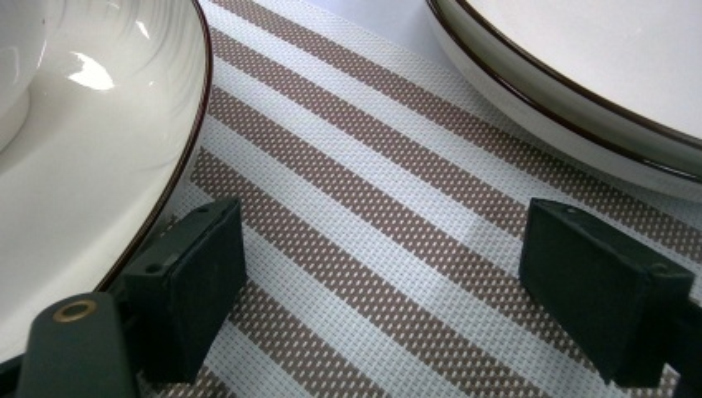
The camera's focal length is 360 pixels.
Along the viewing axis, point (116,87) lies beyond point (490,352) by 3.3 centimetres.
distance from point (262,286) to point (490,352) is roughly 6.2 centimetres
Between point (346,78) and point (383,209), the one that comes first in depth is point (383,209).
